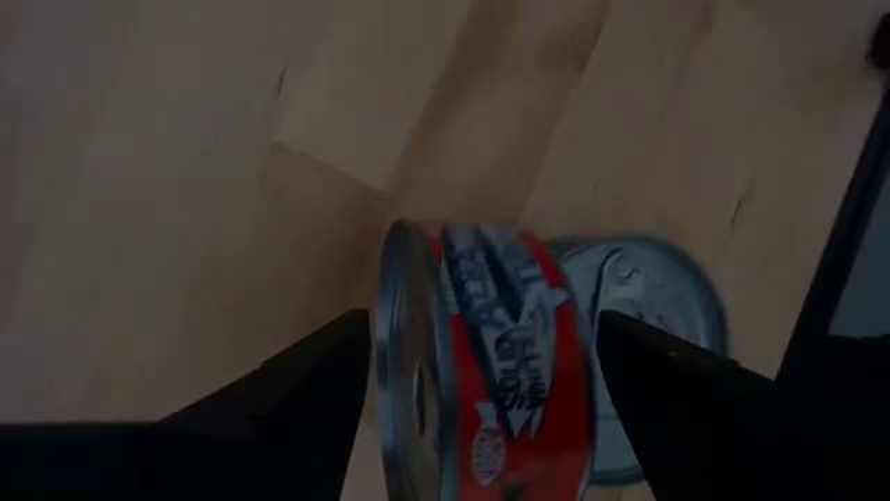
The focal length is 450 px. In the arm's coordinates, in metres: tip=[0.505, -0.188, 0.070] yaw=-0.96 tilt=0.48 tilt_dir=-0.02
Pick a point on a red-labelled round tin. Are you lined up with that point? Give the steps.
Red-labelled round tin: pixel (486, 369)
Spot straight below the gripper: (489, 333)
Gap right in the picture ≈ -0.010 m
Gap up in the picture ≈ -0.003 m
Picture right, in the arm's axes = (cos(yaw), sin(yaw)) = (cos(-0.96), sin(-0.96)) = (0.574, -0.819)
Picture up, in the arm's axes = (-sin(yaw), cos(yaw)) = (0.819, 0.574)
Move = gap right × picture right + gap up × picture up = -0.010 × (0.574, -0.819) + (-0.003) × (0.819, 0.574) = (-0.008, 0.006) m
Target = tip + move = (0.505, -0.188) + (-0.008, 0.006) = (0.497, -0.182) m
Length of the move = √((-0.008)² + 0.006²) = 0.010 m
Lined up (within 0.02 m)? 0.010 < 0.02, so yes
